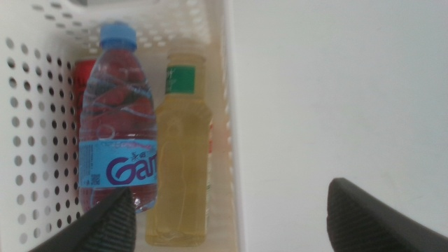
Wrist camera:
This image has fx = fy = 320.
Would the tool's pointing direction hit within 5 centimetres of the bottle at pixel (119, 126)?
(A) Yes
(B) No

(B) No

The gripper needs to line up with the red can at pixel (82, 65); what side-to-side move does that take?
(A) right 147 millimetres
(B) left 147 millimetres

(B) left 147 millimetres

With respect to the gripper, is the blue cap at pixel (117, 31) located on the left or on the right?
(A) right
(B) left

(B) left

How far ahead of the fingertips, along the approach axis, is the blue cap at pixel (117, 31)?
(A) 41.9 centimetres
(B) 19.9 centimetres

(B) 19.9 centimetres

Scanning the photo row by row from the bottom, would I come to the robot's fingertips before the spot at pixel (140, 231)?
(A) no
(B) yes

(A) no

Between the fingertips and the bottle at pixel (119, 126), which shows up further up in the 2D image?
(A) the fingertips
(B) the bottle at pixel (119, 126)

(B) the bottle at pixel (119, 126)

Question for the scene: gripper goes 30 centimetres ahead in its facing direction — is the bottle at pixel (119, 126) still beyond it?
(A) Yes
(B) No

(B) No

